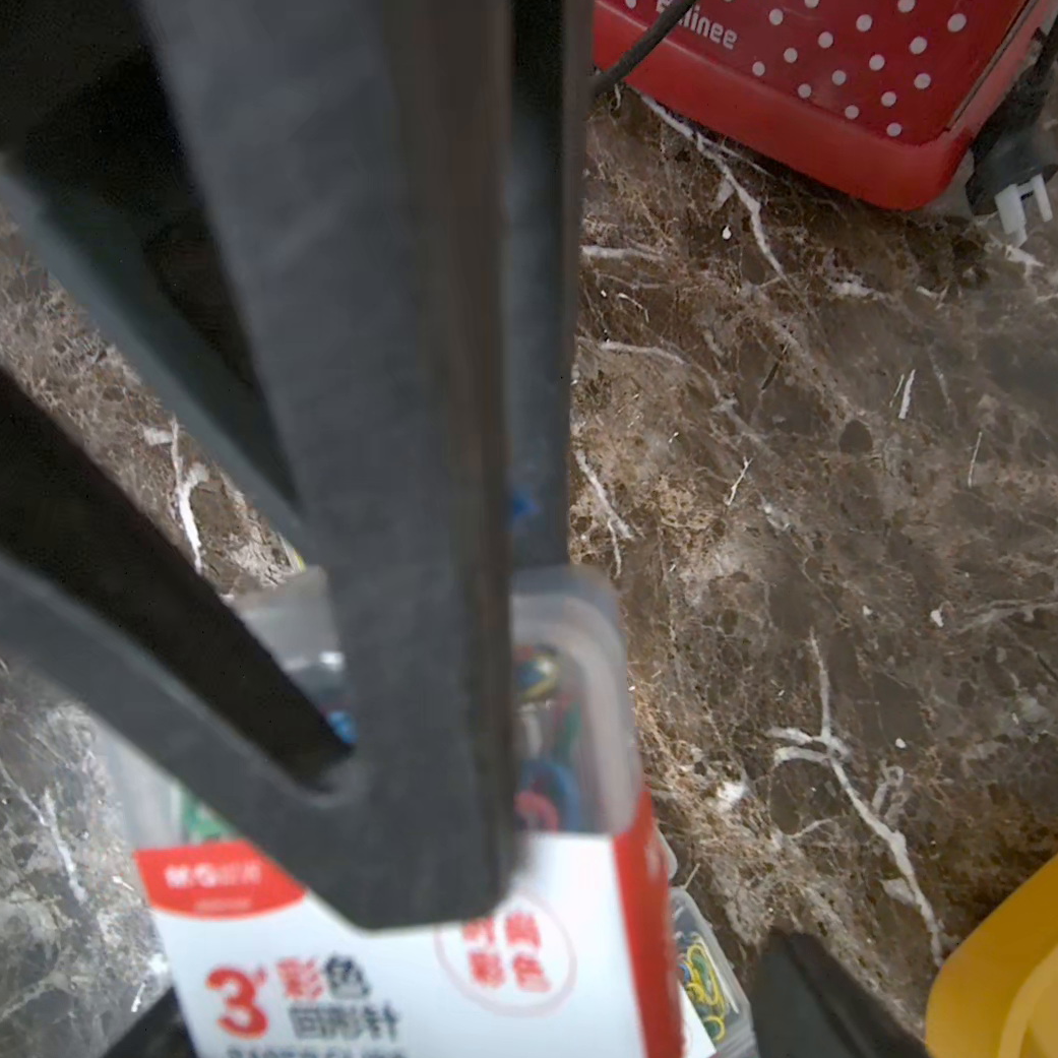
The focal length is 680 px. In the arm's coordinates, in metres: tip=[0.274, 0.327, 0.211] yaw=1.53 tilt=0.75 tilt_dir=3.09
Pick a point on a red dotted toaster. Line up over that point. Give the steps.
Red dotted toaster: at (849, 73)
Going straight down, the gripper lands at: (515, 973)
Offset right in the image ≈ 0.148 m
Offset up in the image ≈ 0.316 m
Image right, in the arm's axes = (cos(yaw), sin(yaw)) = (cos(1.53), sin(1.53)) = (0.041, 0.999)
Image up, in the arm's axes = (-sin(yaw), cos(yaw)) = (-0.999, 0.041)
Move = offset right × image right + offset up × image up = 0.148 × (0.041, 0.999) + 0.316 × (-0.999, 0.041) = (-0.310, 0.161) m
New position = tip + move = (0.274, 0.327) + (-0.310, 0.161) = (-0.036, 0.488) m
Distance to move = √((-0.310)² + 0.161²) = 0.349 m
Lined up before the move (within 0.02 m)? 0.349 ≥ 0.02, so no
